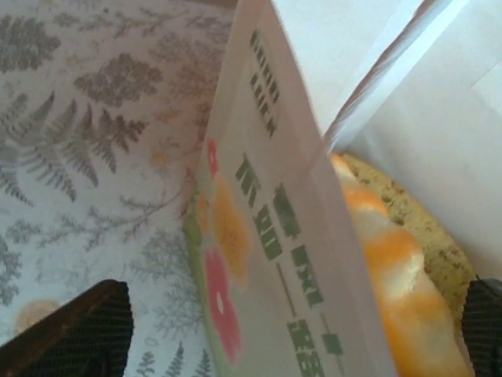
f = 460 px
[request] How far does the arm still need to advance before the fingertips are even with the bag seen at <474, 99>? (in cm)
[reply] 13.6 centimetres
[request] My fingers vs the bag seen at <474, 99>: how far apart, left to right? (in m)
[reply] 0.085 metres to the right
